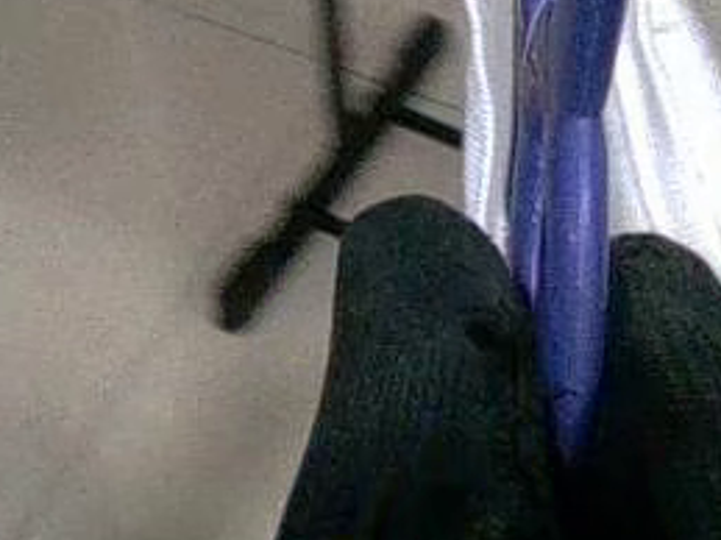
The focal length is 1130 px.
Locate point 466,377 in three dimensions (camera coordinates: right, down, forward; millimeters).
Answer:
(7, 7, 71)

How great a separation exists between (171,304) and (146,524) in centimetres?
19.3

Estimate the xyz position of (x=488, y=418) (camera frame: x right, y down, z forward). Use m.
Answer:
(0.008, 0.009, 0.068)

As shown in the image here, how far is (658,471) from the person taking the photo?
67 mm

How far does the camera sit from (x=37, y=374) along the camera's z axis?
3.195 ft

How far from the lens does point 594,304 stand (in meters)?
0.077

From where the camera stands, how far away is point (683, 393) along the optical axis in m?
0.070

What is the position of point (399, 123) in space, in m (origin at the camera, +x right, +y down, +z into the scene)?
(0.037, -0.142, 1.081)

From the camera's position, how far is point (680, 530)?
6.5 centimetres

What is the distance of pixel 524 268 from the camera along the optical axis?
0.084 metres

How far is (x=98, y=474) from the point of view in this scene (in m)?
0.918

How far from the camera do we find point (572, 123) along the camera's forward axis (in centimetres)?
8.3

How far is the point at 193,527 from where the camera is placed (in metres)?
0.885
